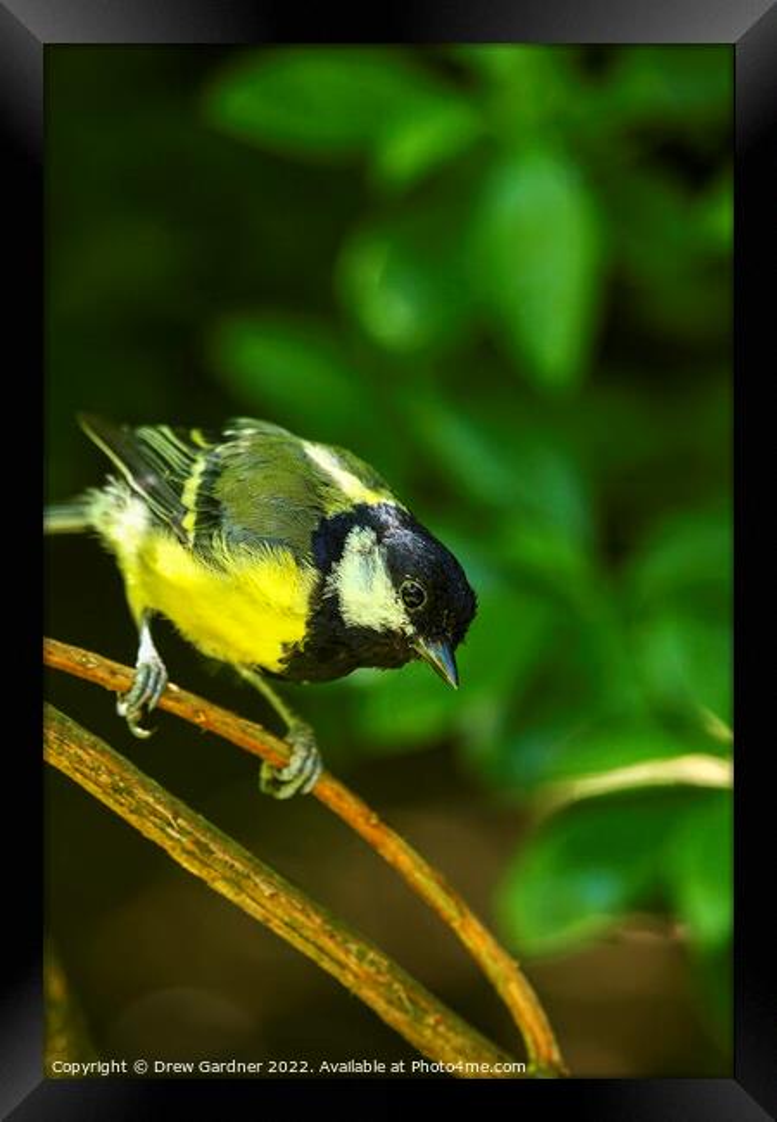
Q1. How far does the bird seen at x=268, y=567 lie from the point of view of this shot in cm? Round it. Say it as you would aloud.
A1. fifty centimetres

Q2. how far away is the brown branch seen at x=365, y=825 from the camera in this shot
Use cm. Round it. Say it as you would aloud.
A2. forty-eight centimetres

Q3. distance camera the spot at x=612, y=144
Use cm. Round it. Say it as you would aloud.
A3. fifty-nine centimetres

